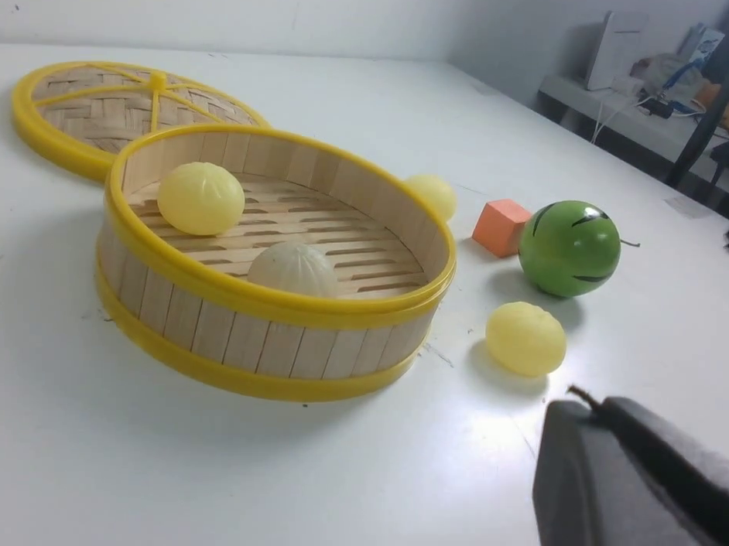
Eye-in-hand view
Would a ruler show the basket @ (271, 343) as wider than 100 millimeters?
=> Yes.
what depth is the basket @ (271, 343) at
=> 364 millimeters.
